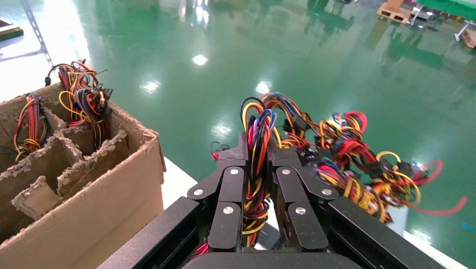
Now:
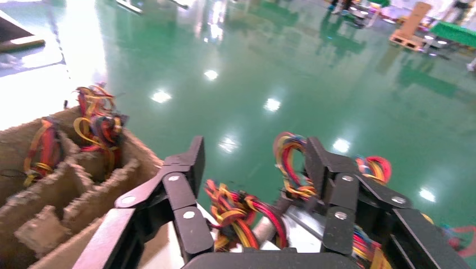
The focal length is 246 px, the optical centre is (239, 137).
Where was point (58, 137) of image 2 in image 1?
[44, 113]
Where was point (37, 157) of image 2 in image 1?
[23, 134]
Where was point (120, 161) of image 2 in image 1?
[108, 134]
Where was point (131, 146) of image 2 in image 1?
[117, 118]
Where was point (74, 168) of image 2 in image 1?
[62, 141]
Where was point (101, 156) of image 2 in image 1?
[89, 129]
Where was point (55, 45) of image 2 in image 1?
[33, 33]
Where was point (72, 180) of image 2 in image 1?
[61, 152]
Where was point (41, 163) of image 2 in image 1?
[30, 139]
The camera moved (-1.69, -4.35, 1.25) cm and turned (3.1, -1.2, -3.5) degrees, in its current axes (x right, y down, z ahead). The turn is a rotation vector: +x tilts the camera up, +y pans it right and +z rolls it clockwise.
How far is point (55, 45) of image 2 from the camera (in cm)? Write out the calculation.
Match in image 1: (33, 33)
Lens distortion: small
Without the rotation = (33, 33) rotated by (-3.1, 1.2, 3.5) degrees = (52, 38)
Parallax in y = 38 − 45 = -7 px, too small to triangulate
Estimated depth ≈ 166.8 cm
